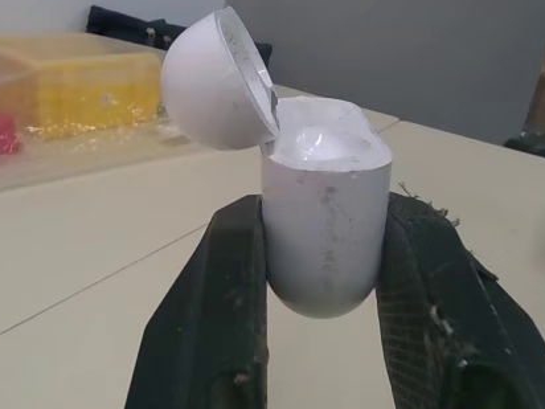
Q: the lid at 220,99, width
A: 1.8 cm
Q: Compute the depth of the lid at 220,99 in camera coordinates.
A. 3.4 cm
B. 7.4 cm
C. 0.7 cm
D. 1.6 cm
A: B
